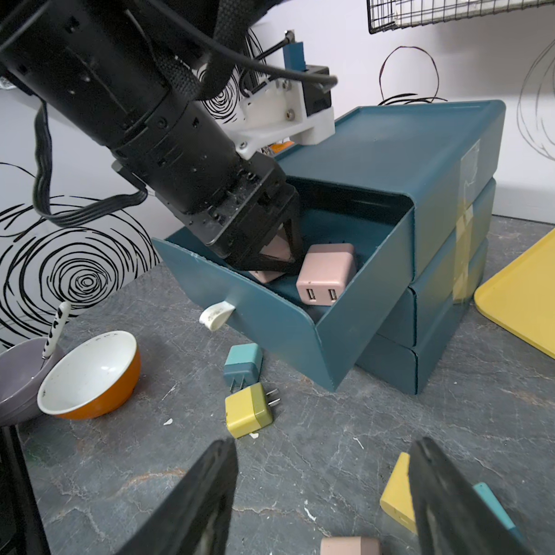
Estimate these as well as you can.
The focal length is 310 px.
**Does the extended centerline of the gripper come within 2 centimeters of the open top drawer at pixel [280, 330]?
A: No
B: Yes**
A: No

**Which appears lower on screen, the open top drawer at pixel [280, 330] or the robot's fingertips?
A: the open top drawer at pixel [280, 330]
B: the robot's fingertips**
B: the robot's fingertips

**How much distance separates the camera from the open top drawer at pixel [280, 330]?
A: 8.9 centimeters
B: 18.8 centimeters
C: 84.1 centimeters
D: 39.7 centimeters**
B: 18.8 centimeters

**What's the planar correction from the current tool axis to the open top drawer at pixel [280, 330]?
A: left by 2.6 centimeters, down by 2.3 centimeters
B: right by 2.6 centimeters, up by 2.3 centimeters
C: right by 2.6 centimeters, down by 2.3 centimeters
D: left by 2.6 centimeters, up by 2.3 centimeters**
A: left by 2.6 centimeters, down by 2.3 centimeters

